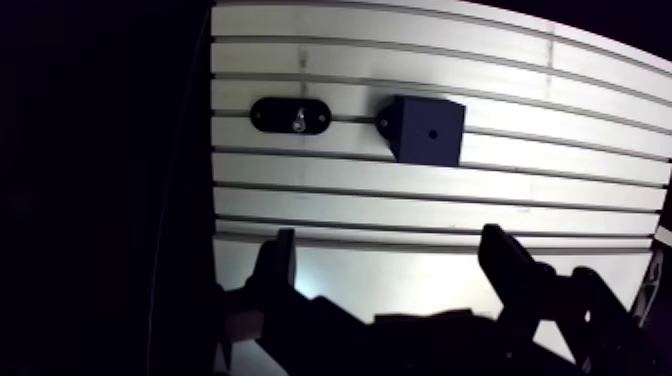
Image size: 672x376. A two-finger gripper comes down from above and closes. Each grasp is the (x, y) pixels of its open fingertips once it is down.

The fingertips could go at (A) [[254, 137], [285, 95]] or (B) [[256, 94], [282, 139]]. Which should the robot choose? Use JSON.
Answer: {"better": "B", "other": "slips"}

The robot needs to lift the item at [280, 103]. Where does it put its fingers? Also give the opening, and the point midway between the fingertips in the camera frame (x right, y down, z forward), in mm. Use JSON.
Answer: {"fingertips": [[276, 82], [280, 145]], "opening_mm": 83, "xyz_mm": [-56, -100, 489]}

